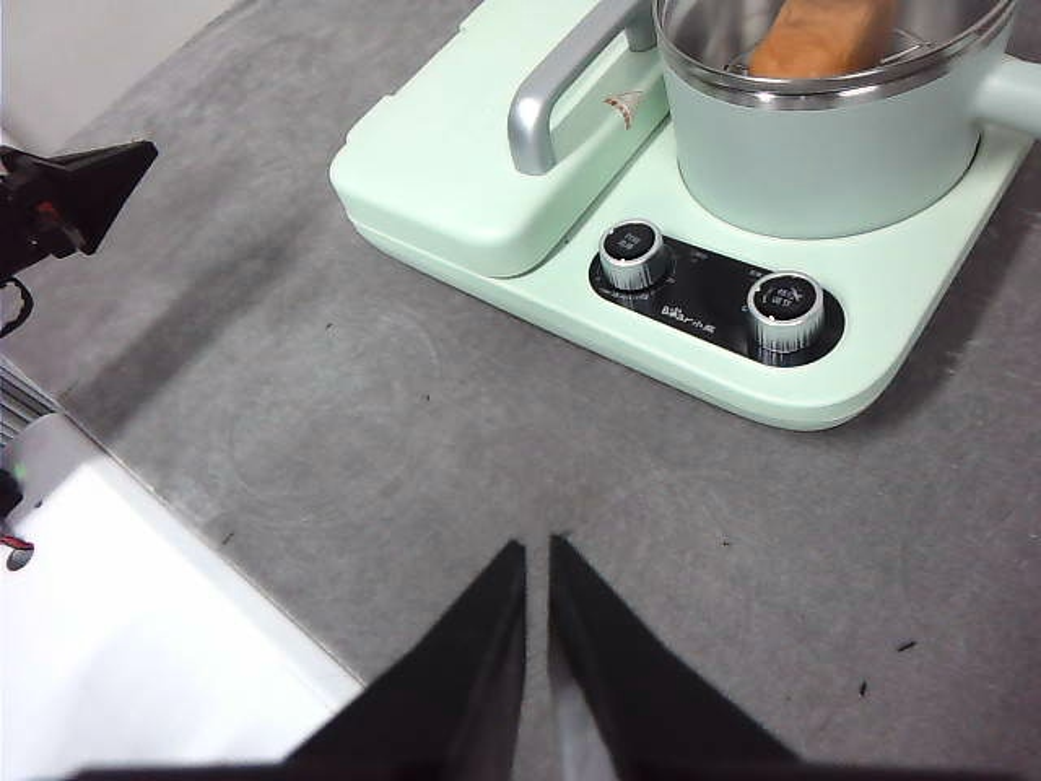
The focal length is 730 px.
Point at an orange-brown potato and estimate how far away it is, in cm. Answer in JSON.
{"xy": [818, 39], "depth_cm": 33.0}
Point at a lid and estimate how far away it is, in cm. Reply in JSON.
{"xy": [709, 39], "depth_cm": 37.2}
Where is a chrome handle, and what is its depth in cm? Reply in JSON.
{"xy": [550, 90], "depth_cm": 38.0}
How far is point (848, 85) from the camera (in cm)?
29.8
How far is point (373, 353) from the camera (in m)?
0.48
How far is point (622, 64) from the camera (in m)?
0.42
